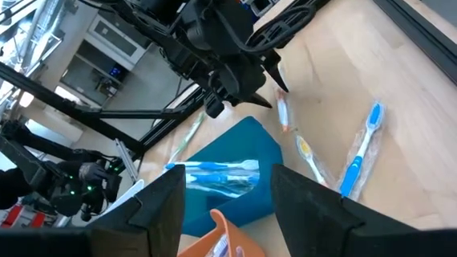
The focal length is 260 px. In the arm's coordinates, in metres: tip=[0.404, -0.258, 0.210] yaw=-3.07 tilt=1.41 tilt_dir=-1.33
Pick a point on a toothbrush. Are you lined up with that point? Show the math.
Toothbrush: pixel (375, 116)
Where the gripper would land, going straight down: below the picture
Error right in the picture ≈ 0.074 m
Error up in the picture ≈ 0.164 m
Picture right, in the arm's axes = (cos(yaw), sin(yaw)) = (cos(-3.07), sin(-3.07)) = (-0.997, -0.072)
Picture up, in the arm's axes = (-sin(yaw), cos(yaw)) = (0.072, -0.997)
Move = error right * picture right + error up * picture up = 0.074 * (-0.997, -0.072) + 0.164 * (0.072, -0.997) = (-0.062, -0.169) m
Target = tip + move = (0.404, -0.258) + (-0.062, -0.169) = (0.342, -0.427) m
Distance to move = sqrt((-0.062)^2 + (-0.169)^2) = 0.180 m
Lined up (within 0.02 m)? 0.180 >= 0.02, so no
